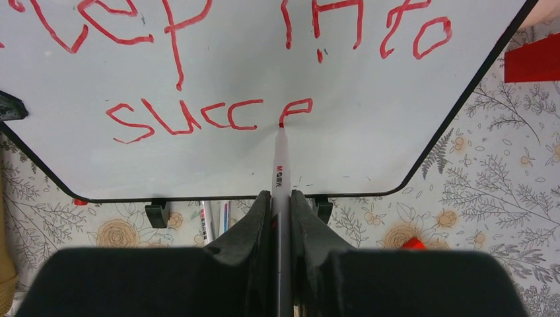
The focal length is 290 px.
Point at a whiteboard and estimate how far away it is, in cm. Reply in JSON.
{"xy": [117, 66], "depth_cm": 14.8}
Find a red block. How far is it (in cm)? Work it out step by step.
Pixel: (531, 61)
Edge pixels: (531, 43), (533, 81)
Apparent size = √((533 − 531)² + (81 − 43)²) = 38 px
Physical size ≈ 3.8 cm
Distance from the camera = focal length × physical size ÷ apparent size = 290 × 3.8 ÷ 38 = 29.0 cm
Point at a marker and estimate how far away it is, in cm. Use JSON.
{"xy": [282, 302], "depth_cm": 8.9}
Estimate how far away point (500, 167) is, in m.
0.305
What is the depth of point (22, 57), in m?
0.140
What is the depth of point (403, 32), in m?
0.144
